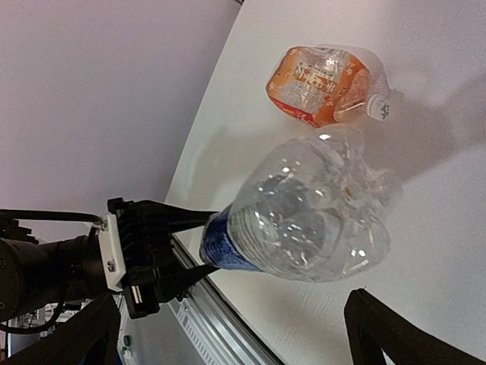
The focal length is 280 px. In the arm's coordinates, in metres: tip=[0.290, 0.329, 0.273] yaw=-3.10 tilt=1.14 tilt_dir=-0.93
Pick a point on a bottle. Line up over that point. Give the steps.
Bottle: pixel (327, 84)
Where the gripper would land: (415, 273)
Error right in the picture ≈ -0.047 m
Error up in the picture ≈ 0.265 m
Picture right, in the arm's axes = (cos(yaw), sin(yaw)) = (cos(-3.10), sin(-3.10)) = (-0.999, -0.042)
Picture up, in the arm's axes = (-sin(yaw), cos(yaw)) = (0.042, -0.999)
Move = error right × picture right + error up × picture up = -0.047 × (-0.999, -0.042) + 0.265 × (0.042, -0.999) = (0.058, -0.263) m
New position = tip + move = (0.290, 0.329) + (0.058, -0.263) = (0.348, 0.066) m
Distance to move = √(0.058² + (-0.263)²) = 0.269 m
Lined up to begin with (within 0.02 m)? 0.269 ≥ 0.02, so no
